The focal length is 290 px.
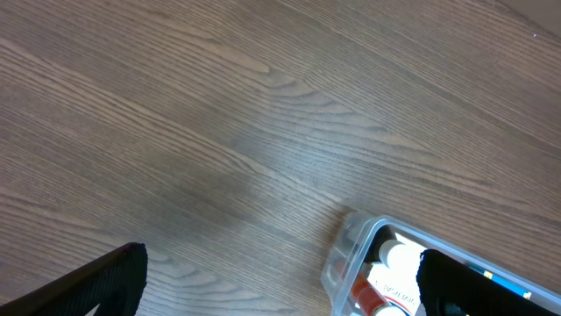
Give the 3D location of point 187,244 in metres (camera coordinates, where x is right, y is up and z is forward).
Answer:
(-0.123, -0.111, 0.370)

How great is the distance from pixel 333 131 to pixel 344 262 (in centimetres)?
17.7

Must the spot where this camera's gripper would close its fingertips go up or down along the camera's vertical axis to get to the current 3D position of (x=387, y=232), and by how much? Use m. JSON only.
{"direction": "down", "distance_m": 0.049}

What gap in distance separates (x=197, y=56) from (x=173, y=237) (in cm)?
23.7

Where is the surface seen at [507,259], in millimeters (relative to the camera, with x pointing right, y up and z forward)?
(344, -153, 430)

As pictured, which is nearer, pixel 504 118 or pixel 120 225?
pixel 120 225

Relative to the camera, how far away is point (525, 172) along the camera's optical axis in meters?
0.434

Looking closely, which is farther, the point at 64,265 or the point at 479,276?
the point at 64,265

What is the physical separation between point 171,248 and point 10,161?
220 millimetres

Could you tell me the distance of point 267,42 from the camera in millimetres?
383

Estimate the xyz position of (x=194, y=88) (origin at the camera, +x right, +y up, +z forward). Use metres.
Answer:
(-0.114, 0.092, 0.371)

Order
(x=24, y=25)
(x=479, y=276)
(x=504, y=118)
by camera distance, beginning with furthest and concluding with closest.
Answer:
(x=504, y=118), (x=24, y=25), (x=479, y=276)

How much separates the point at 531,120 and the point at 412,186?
223 mm

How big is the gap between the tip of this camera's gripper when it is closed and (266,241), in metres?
0.298

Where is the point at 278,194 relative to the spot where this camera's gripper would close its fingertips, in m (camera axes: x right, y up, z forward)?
(-0.004, -0.014, 0.290)

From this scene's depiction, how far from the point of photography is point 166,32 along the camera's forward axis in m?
0.367

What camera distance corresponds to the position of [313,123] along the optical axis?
1.283 ft

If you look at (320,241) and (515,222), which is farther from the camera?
(515,222)

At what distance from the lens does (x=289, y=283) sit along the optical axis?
0.387 metres

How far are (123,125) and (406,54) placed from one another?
40.0cm

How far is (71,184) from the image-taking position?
0.352 meters

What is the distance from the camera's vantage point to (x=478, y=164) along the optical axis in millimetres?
424

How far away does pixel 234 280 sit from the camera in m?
0.377

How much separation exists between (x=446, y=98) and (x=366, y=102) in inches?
4.91

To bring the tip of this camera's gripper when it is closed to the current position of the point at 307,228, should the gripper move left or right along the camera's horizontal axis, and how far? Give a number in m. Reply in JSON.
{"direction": "right", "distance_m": 0.036}

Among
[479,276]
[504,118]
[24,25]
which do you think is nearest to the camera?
[479,276]

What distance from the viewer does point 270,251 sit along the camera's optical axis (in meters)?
0.383
